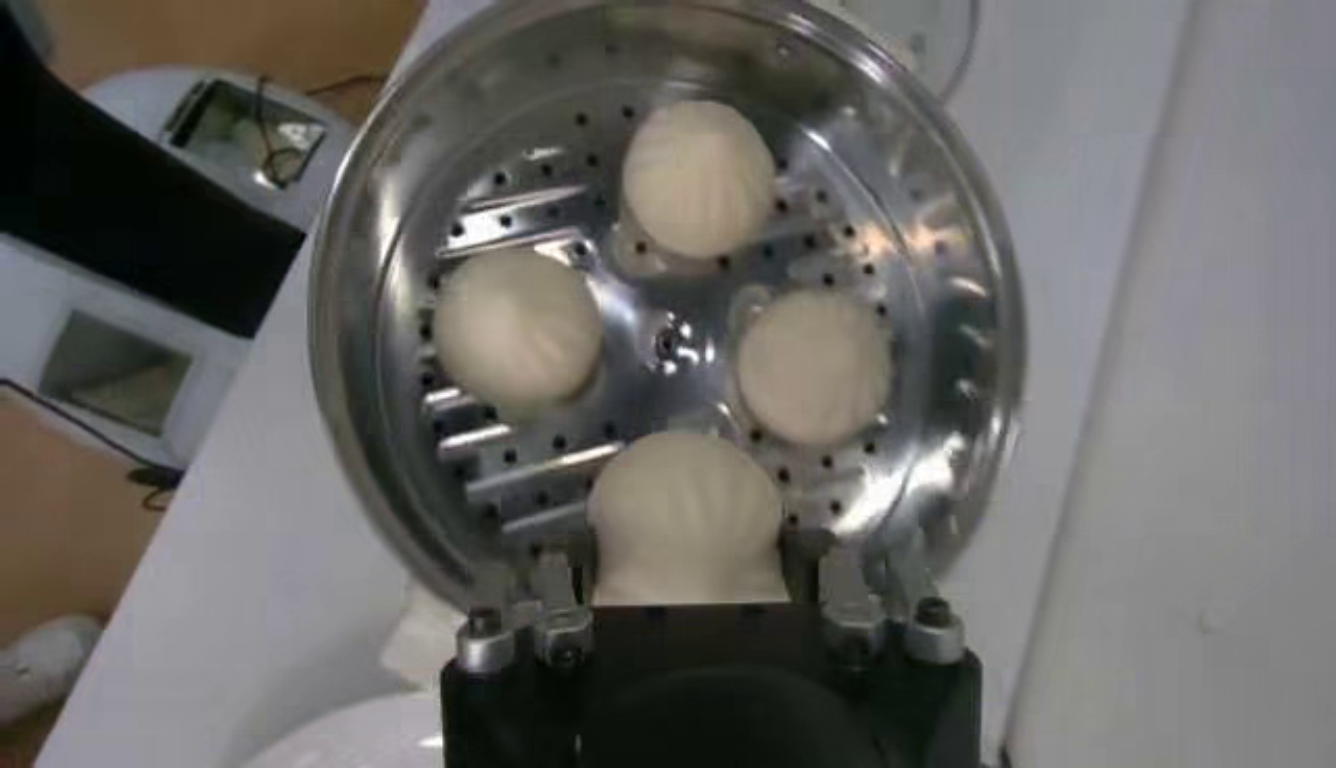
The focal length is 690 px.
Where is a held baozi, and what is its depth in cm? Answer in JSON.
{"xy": [687, 518], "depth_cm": 22.7}
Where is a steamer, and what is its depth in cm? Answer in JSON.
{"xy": [950, 251], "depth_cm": 33.1}
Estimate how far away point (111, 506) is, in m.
1.095
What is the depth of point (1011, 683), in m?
0.497
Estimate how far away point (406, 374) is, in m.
0.327
